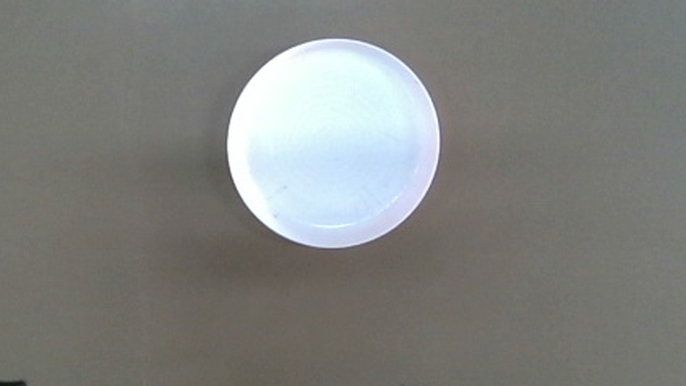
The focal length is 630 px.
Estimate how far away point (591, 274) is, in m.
0.585
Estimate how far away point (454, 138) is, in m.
0.562
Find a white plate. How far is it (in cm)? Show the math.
Pixel: (333, 133)
Edges: (227, 143), (438, 143)
Size in the image = 438 − 227 = 211 px
True size ≈ 18.4 cm
Depth = focal length × true size ÷ size in the image = 630 × 18.4 ÷ 211 = 54.9 cm
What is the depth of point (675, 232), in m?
0.576
